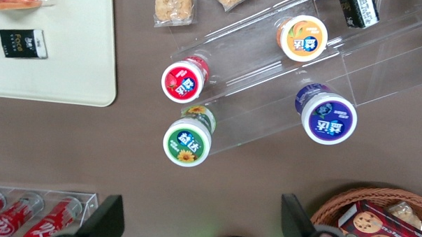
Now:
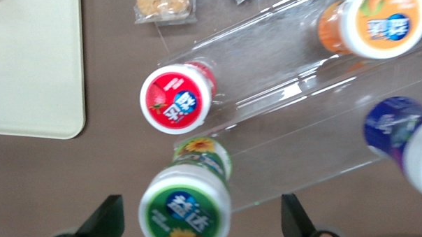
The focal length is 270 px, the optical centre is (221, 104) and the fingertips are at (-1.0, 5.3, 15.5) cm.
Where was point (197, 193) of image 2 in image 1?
[193, 132]
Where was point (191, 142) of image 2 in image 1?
[191, 108]
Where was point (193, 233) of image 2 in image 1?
[191, 153]
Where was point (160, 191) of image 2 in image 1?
[174, 130]
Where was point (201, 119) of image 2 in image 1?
[197, 94]
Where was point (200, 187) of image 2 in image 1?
[195, 129]
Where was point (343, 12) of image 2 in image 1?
[281, 33]
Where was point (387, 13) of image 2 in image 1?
[304, 36]
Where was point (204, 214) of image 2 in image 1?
[196, 143]
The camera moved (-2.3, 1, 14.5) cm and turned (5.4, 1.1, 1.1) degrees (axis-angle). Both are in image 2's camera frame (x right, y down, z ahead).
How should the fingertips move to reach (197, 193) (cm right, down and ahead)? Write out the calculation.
In image 1: (193, 132)
Lens distortion: small
Without the rotation = (193, 132) rotated by (-5.4, -1.1, -1.1) degrees = (188, 159)
Shift in y = 159 − 193 = -34 px
Pixels from centre = 159 − 104 = 55 px
Depth = (focal length × move down − pixels from centre × move ahead) / shift = (270 × 1 − 55 × 14.5) / (-34) = (270 − 797.5) / (-34) = -527.5 / (-34) = 15.5 cm
Right of the camera = (x − centre x) × depth / focal length = (197 − 221) × 15.5 / 270 = -1.4 cm
Down from the camera = (y − centre y) × depth / focal length = (193 − 104) × 15.5 / 270 = 5.1 cm
Offset = (right, down, depth) − fingertips = (-1.4, 5.1, 15.5) − (-1.0, 5.3, 15.5) = (-0.4, -0.2, 0.0) cm
Would closing now pinch that exact spot? yes
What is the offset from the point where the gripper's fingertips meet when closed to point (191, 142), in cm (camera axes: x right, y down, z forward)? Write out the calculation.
In image 1: (191, 108)
Lens distortion: small
Without the rotation = (191, 108) rotated by (-5.4, -1.1, -1.1) degrees = (186, 134)
Shift in y = 134 − 142 = -8 px, too small to triangulate
Estimated depth ≈ 22.1 cm
Right of the camera = (x − centre x) × depth / focal length = (191 − 221) × 22.1 / 270 = -2.5 cm
Down from the camera = (y − centre y) × depth / focal length = (142 − 104) × 22.1 / 270 = 3.1 cm
Offset = (right, down, depth) − fingertips = (-2.5, 3.1, 22.1) − (-1.0, 5.3, 15.5) = (-1.5, -2.2, 6.6) cm
Would closing now pinch that exact spot? no
